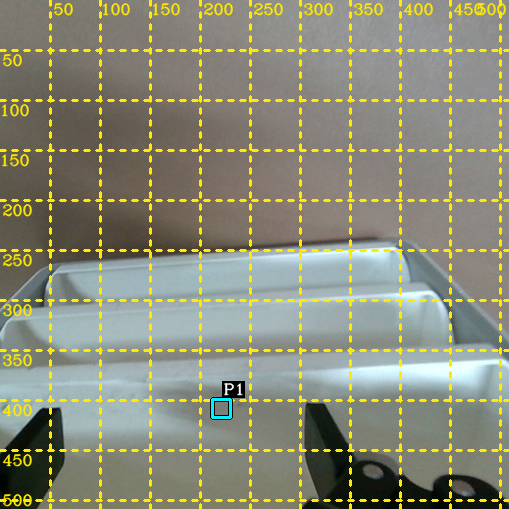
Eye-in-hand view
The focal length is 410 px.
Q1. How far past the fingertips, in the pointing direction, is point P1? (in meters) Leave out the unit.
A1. 0.011

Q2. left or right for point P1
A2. right

